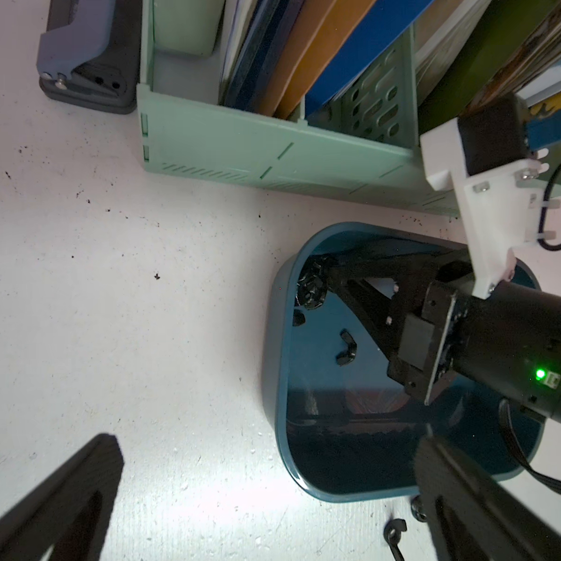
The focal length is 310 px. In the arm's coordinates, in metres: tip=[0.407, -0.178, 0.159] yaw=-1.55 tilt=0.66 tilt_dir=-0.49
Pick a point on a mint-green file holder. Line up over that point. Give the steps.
Mint-green file holder: pixel (230, 151)
Going straight down, the gripper lands at: (197, 369)
Error right in the picture ~ 0.009 m
Error up in the picture ~ 0.130 m
Picture right, in the arm's axes = (cos(yaw), sin(yaw)) = (cos(-1.55), sin(-1.55)) = (0.021, -1.000)
Picture up, in the arm's axes = (-sin(yaw), cos(yaw)) = (1.000, 0.021)
Move = error right * picture right + error up * picture up = 0.009 * (0.021, -1.000) + 0.130 * (1.000, 0.021) = (0.130, -0.006) m
Target = tip + move = (0.407, -0.178) + (0.130, -0.006) = (0.537, -0.184) m
Length of the move = sqrt(0.130**2 + (-0.006)**2) = 0.130 m
Lined up before the move (within 0.02 m)? 0.130 >= 0.02, so no
